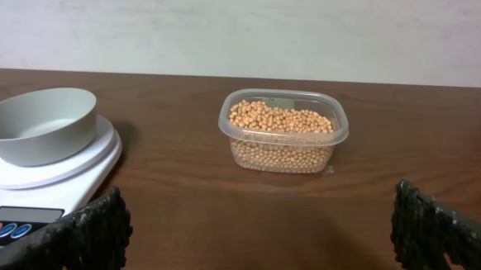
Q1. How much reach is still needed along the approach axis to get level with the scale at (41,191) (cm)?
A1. The scale is 15.6 cm ahead.

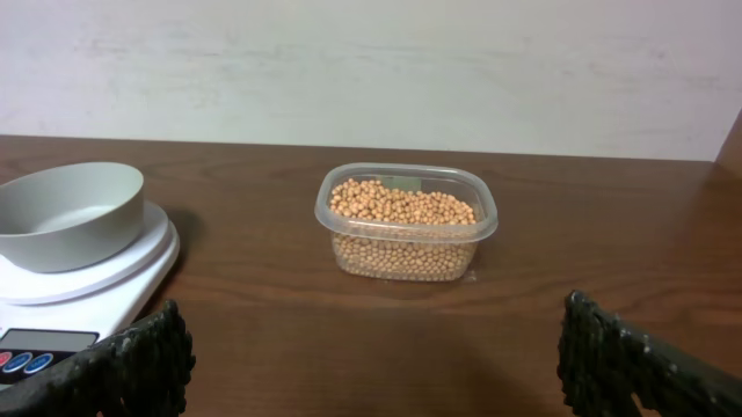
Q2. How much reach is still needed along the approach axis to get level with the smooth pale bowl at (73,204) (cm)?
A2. The smooth pale bowl is 24.6 cm ahead.

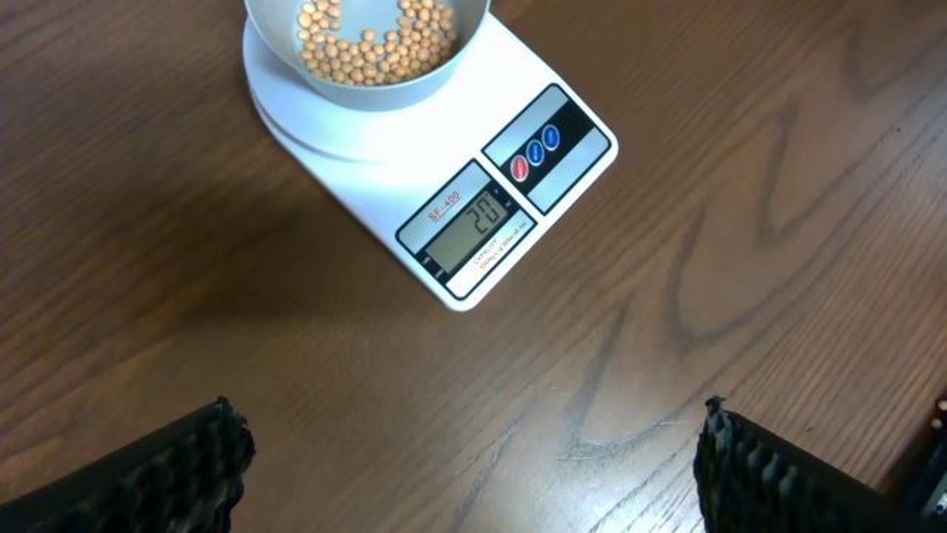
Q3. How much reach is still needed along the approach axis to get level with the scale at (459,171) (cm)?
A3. The scale is 20.9 cm ahead.

